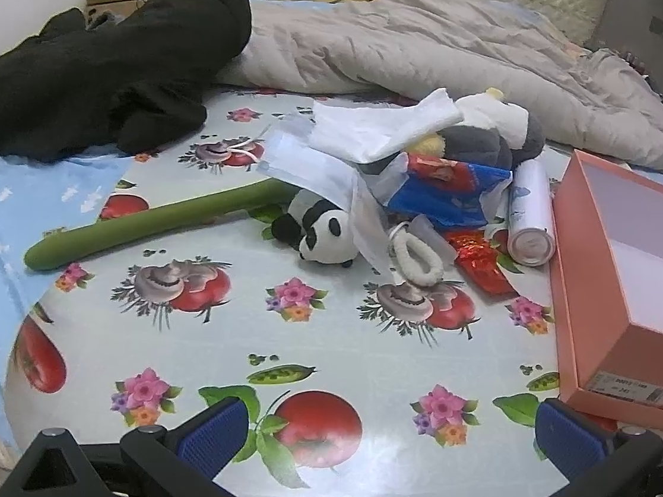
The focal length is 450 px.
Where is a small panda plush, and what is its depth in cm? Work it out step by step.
Location: (313, 224)
Opposite edges: (302, 257), (338, 207)
Size in the image = sqrt((338 - 302)^2 + (257 - 207)^2) = 62 px
Actual size: about 6.1 cm
Distance = focal length * actual size / size in the image = 450 * 6.1 / 62 = 44.3 cm
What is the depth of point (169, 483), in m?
0.069
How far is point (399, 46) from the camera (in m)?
0.758
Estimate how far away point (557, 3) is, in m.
1.606
